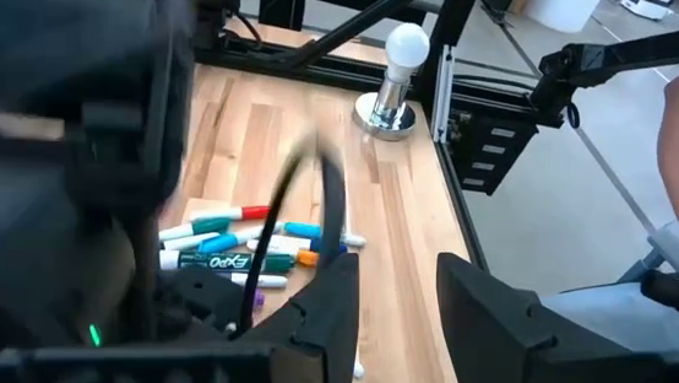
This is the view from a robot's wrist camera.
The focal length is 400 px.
Would you say the spot at pixel (86, 181) is behind the spot at pixel (118, 376), depth-wise, from the camera's view?
(A) No (B) Yes
(B)
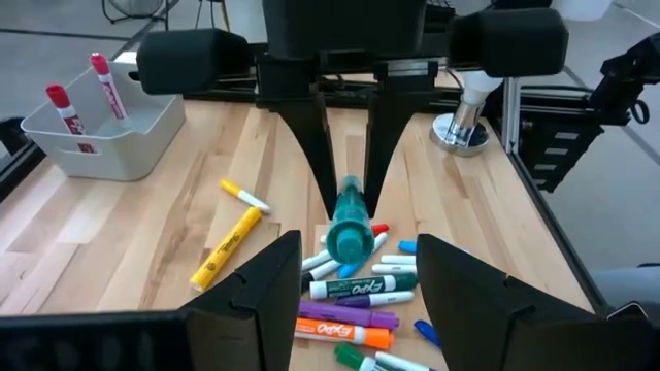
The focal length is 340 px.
Would you say the spot at pixel (624, 181) is behind the spot at pixel (624, 90), depth-wise, from the camera's view?
(A) Yes (B) No
(A)
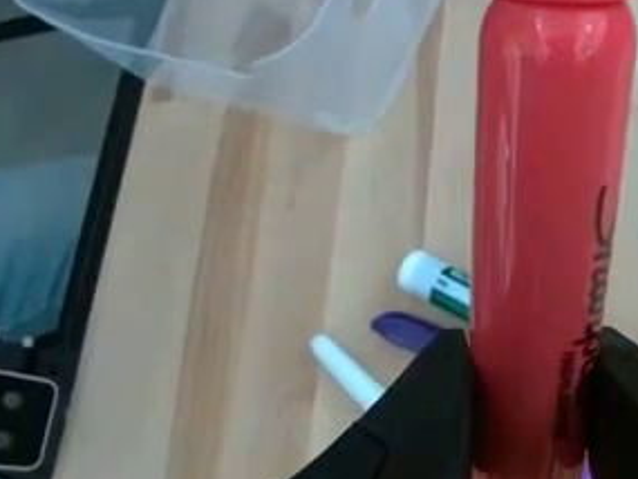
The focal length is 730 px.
Would you say the spot at pixel (135, 86) is behind the spot at pixel (220, 231), depth-wise, from the camera's view?
(A) Yes (B) No
(A)
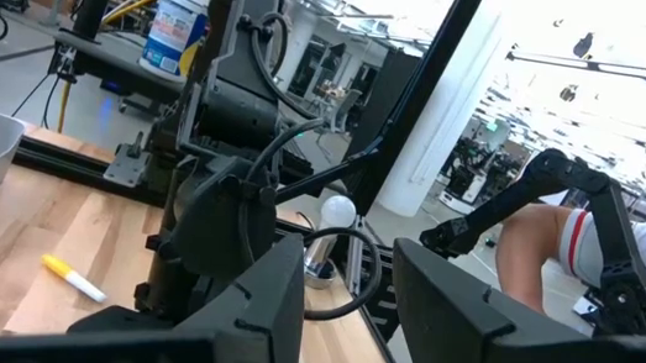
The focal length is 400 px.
Would you say the spot at pixel (167, 87) is behind the spot at pixel (21, 73), depth-wise, from the camera's view?
(A) No (B) Yes
(A)
